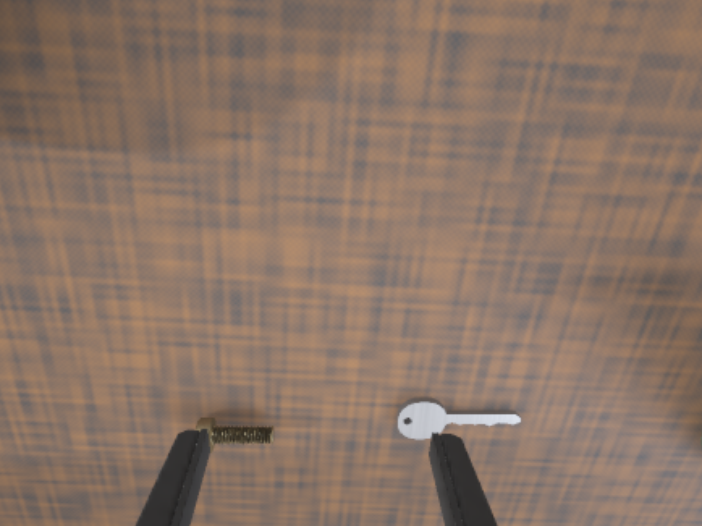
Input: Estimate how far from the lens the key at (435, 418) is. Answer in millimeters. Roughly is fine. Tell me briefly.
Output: Estimated at 221 mm.
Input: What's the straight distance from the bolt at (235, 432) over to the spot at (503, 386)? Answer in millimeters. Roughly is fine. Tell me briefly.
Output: Somewhere around 120 mm.
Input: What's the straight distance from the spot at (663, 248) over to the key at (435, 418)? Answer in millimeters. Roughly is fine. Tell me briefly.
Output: My estimate is 115 mm.
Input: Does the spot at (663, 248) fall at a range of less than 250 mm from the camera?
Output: Yes.
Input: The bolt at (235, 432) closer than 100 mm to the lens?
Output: No.
